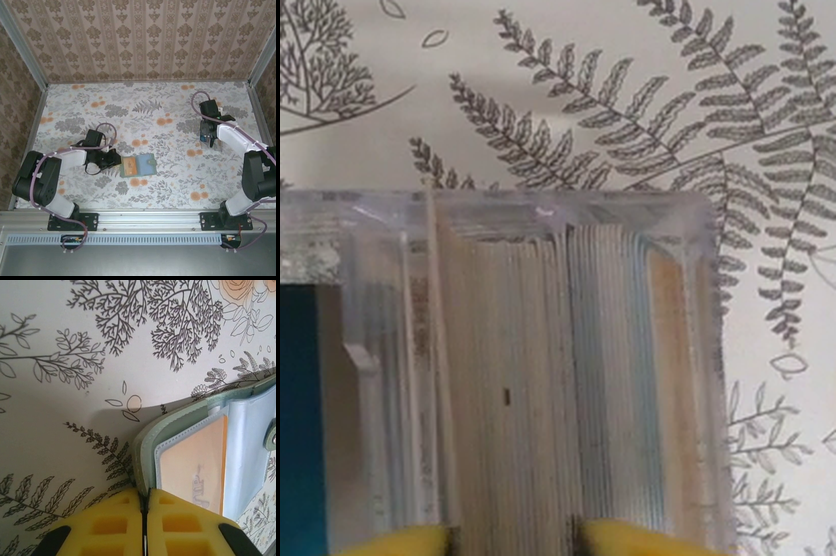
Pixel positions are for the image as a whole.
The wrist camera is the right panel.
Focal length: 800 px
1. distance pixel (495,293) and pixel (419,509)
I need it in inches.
1.2 inches.
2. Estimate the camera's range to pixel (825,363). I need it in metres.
0.201 metres.
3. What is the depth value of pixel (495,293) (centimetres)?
9.8 centimetres.
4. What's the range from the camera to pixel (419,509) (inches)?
4.0 inches.
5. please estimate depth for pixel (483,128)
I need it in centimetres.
18.5 centimetres.
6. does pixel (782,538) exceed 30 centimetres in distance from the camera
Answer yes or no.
No.
